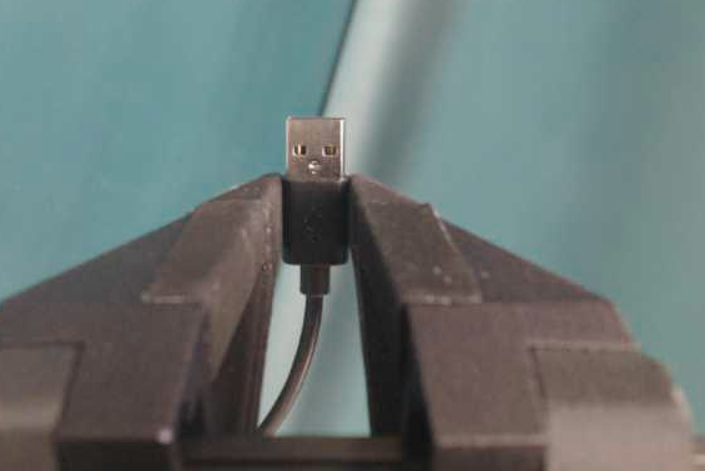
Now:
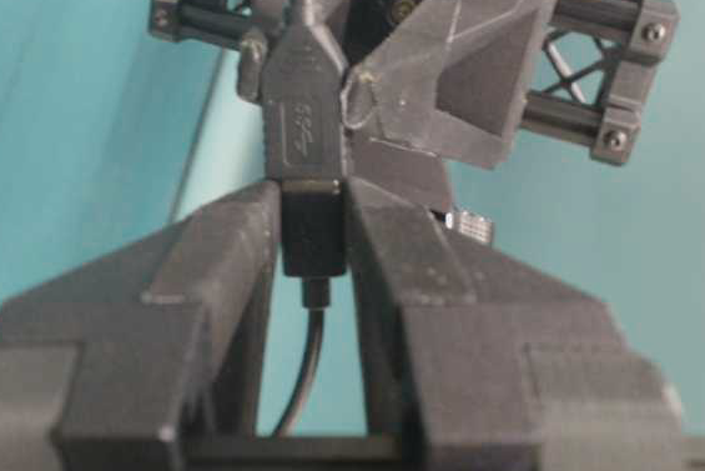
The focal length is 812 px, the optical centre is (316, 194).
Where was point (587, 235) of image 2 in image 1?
out of view
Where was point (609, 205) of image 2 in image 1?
out of view
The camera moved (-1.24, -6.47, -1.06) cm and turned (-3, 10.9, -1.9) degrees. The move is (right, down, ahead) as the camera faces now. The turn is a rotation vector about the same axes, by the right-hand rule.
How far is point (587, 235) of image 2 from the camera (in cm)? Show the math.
Match in image 1: out of view, so can't triangulate
Depth ≈ 62.8 cm
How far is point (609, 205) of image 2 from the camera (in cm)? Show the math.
Match in image 1: out of view, so can't triangulate
Depth ≈ 62.7 cm
